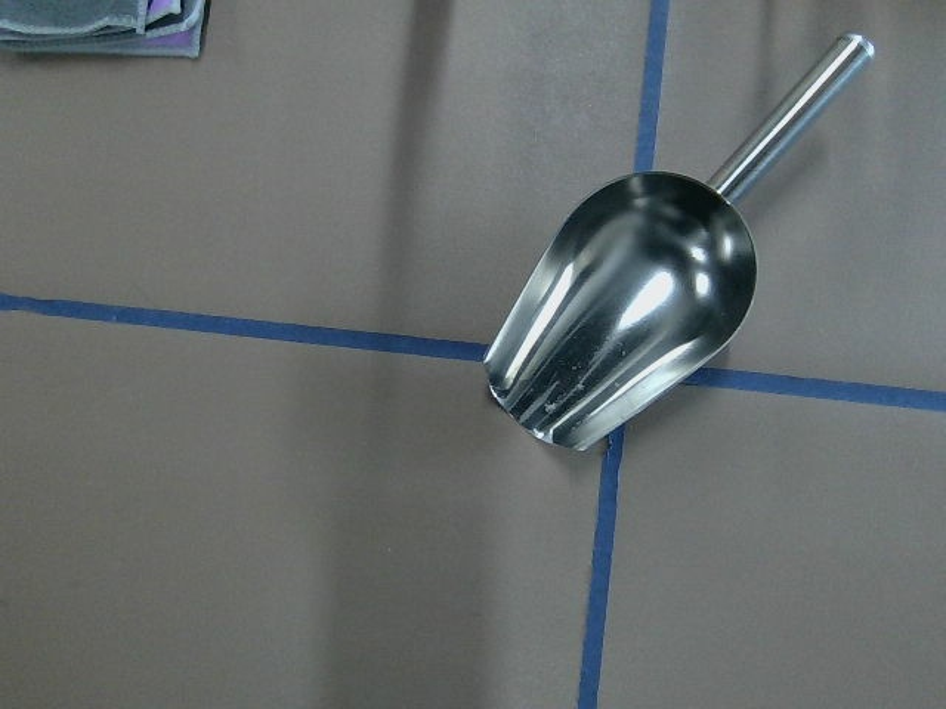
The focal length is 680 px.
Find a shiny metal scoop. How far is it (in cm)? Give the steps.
Pixel: (642, 287)
Edge pixels: (512, 415), (872, 55)
Apparent size = √((872 − 512)² + (415 − 55)²) = 509 px
Physical size ≈ 24.1 cm
Distance = focal length × physical size / apparent size = 680 × 24.1 / 509 = 32.2 cm
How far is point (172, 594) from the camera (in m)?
0.378
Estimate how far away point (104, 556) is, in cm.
38.3
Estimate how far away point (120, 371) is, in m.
0.391
